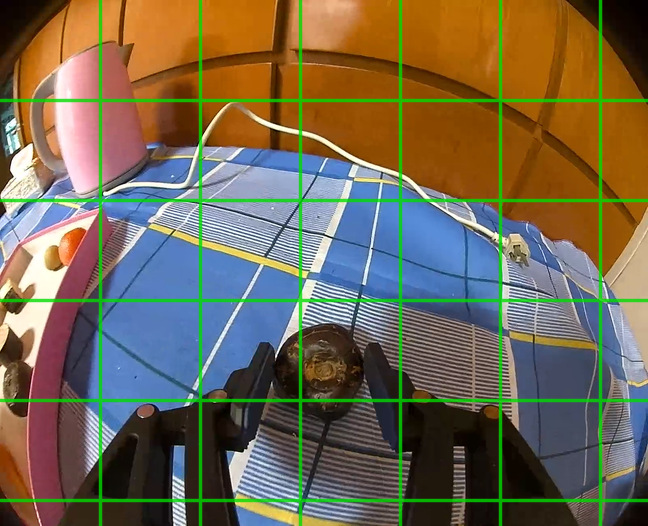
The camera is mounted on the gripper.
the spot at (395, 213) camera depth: 241 millimeters
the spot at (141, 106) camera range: 308 millimeters
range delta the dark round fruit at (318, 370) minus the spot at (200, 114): -205 millimeters
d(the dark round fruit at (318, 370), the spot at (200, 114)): 438 millimeters
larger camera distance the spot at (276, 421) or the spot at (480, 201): The spot at (480, 201)
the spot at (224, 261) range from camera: 185 millimeters
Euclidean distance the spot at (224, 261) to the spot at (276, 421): 125 millimeters
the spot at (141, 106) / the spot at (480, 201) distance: 652 millimeters
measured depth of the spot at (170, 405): 111 millimeters
